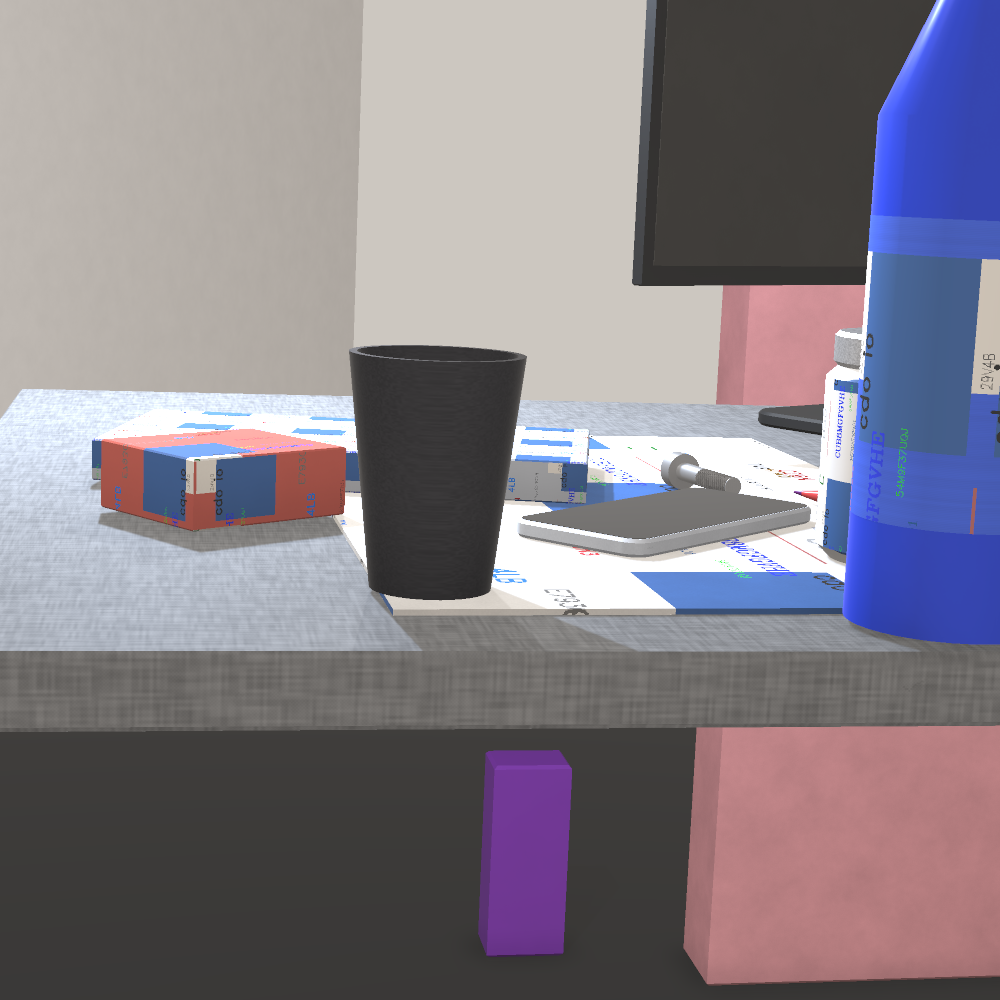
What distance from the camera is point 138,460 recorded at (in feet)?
2.836

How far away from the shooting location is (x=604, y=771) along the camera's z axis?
3127mm

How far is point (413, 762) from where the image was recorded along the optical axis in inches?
123.32

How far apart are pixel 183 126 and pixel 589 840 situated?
268.5 centimetres

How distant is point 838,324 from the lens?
86.01 inches

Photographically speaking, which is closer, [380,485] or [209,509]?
[380,485]

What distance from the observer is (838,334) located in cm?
82.7

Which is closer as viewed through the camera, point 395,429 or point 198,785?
point 395,429

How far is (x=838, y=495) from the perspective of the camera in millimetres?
822

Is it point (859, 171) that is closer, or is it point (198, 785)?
point (859, 171)

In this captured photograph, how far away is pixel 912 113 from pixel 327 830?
224.1 centimetres

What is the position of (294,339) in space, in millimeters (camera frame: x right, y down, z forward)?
(-595, -465, 5559)

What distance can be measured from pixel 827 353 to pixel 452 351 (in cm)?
148.4

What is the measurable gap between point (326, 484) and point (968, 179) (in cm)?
34.6

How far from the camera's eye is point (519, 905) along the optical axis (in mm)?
2349

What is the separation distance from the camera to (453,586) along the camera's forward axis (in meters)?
0.723

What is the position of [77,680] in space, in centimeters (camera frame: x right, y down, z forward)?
(-14.0, 6.0, 63.4)
